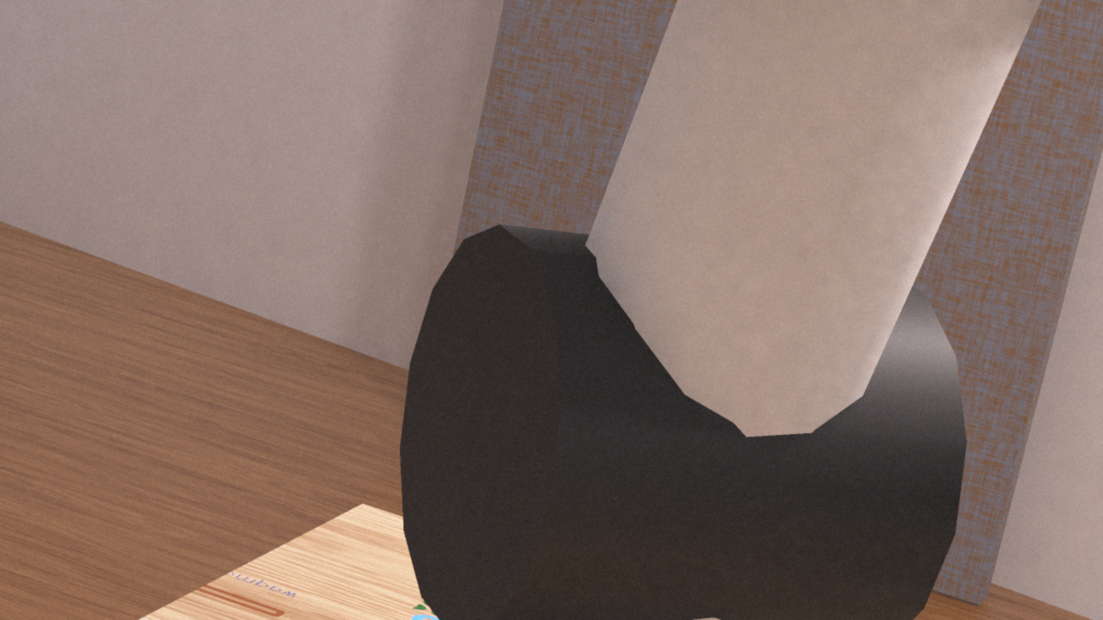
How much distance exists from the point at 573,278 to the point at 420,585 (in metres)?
0.10

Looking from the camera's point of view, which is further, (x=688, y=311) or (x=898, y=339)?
(x=898, y=339)

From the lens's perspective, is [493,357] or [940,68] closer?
[940,68]

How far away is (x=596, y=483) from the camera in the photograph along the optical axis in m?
0.62

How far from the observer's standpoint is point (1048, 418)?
392.1cm

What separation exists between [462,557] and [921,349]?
122mm

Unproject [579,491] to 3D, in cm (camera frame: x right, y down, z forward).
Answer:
(0.6, 4.1, 61.9)

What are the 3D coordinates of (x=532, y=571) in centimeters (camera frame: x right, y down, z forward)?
(-0.4, 6.0, 62.5)

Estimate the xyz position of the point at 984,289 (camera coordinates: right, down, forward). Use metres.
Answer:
(0.599, -0.028, 3.795)

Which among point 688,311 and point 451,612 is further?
point 451,612

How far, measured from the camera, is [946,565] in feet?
12.71

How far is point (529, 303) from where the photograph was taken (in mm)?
638

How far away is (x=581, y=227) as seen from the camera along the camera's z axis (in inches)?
157.22

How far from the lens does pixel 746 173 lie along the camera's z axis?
1.983 feet

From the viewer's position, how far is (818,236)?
0.61 m

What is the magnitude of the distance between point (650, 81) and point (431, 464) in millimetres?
118

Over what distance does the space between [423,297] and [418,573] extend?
12.290 ft

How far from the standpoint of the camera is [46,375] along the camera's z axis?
4.03 metres

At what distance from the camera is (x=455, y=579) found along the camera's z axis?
663mm

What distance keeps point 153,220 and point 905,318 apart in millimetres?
4086

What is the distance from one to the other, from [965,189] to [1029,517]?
0.51 meters
